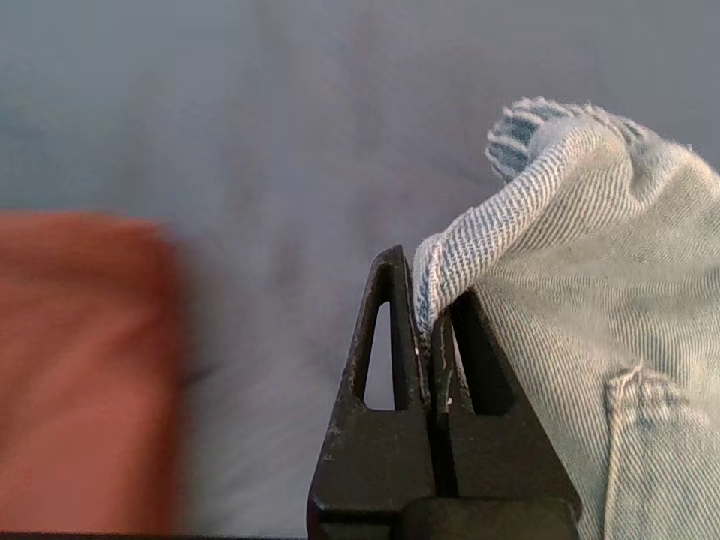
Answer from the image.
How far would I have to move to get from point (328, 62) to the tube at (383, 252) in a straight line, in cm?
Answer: I can't tell, because I don't see any tube.
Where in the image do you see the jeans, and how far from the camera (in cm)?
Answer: (637, 262), 19.8 cm
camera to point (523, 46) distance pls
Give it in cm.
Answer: I'd estimate 30.7 cm.
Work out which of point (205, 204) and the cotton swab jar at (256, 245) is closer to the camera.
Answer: I can't answer that: there isn't a cotton swab jar in the photo.
